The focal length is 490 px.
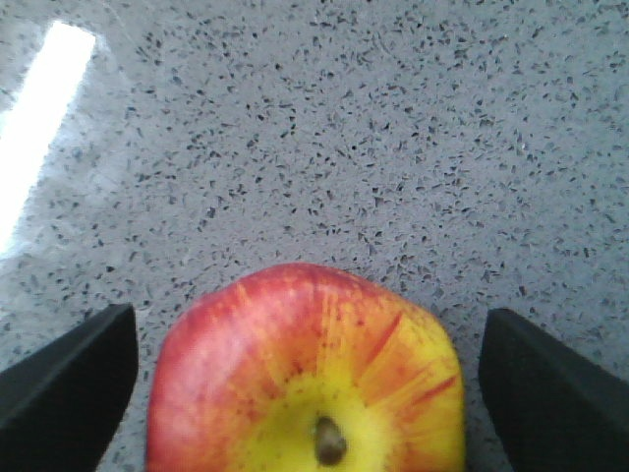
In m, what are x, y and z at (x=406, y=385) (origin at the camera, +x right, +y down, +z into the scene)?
(0.020, 0.036, 0.105)

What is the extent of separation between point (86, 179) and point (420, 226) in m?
0.116

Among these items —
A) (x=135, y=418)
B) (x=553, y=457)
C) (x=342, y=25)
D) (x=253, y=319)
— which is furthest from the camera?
(x=342, y=25)

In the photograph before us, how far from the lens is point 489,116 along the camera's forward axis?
0.599 ft

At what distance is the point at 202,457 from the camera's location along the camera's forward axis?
99 mm

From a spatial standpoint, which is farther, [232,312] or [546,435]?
[232,312]

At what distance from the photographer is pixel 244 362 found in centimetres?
10.4

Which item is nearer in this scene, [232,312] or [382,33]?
[232,312]

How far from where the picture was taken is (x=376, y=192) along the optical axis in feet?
0.570

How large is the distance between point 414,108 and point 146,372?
0.130 meters

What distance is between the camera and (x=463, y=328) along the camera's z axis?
173mm

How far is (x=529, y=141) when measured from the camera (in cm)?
18.3

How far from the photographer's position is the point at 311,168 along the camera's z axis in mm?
172

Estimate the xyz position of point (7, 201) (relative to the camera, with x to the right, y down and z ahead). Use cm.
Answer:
(-10.0, -0.6, 16.0)

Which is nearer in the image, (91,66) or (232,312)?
(232,312)

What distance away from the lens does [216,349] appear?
104mm

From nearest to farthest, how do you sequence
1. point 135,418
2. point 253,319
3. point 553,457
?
1. point 553,457
2. point 253,319
3. point 135,418

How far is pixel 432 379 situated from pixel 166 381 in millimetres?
58

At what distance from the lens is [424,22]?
0.183 m

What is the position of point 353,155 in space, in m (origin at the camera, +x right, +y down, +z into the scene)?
(0.014, -0.023, 0.174)

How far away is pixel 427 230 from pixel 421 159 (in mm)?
26

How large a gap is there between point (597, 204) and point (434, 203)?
0.063 meters

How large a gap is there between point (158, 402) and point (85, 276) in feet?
0.243
